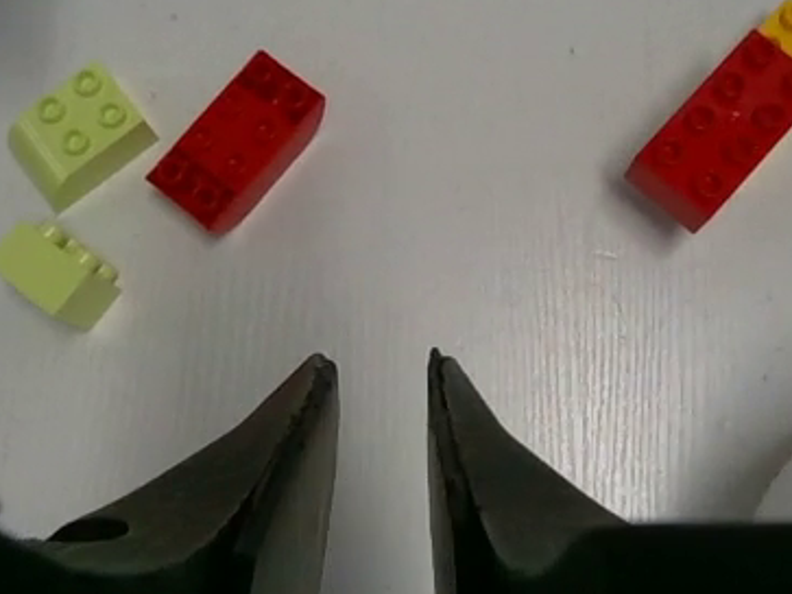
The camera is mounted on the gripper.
**Which side of the frame should the arm head for if it wants to avoid the red lego @ [258, 125]: right or left?**
right

**From the viewpoint of someone facing the lens, which side is the red lego @ [258, 125] on when compared to the lime brick @ [84, 132], left or right?**
left

